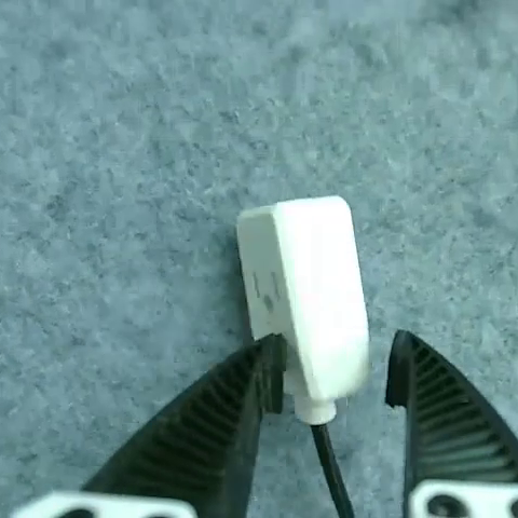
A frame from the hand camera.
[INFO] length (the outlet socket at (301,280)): 0.054 meters
